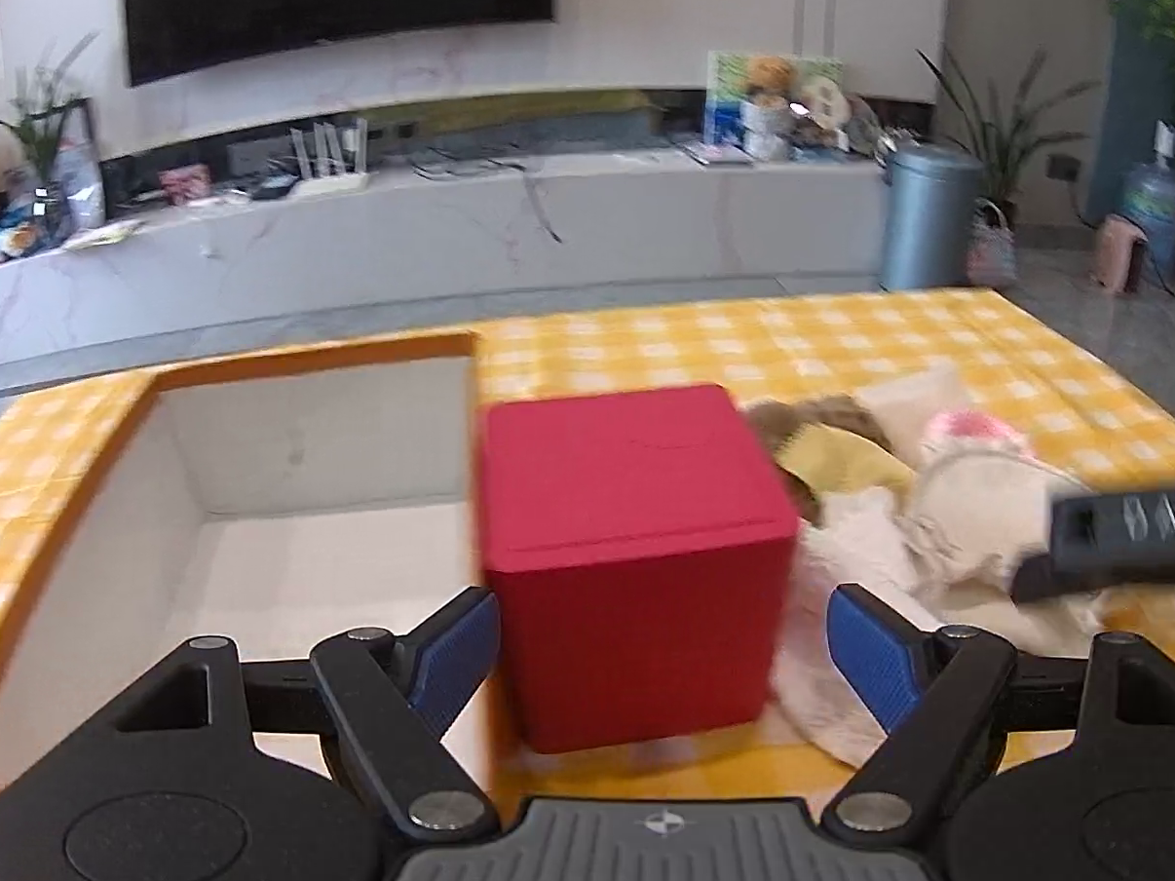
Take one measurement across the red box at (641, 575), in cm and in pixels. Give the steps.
Real size ≈ 15.3 cm
Edges: (623, 393), (658, 738)
Size in pixels = √((658 − 623)² + (738 − 393)²) = 347 px
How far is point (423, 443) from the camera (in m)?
0.405
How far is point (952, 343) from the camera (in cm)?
64.9
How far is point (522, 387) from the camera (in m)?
0.554
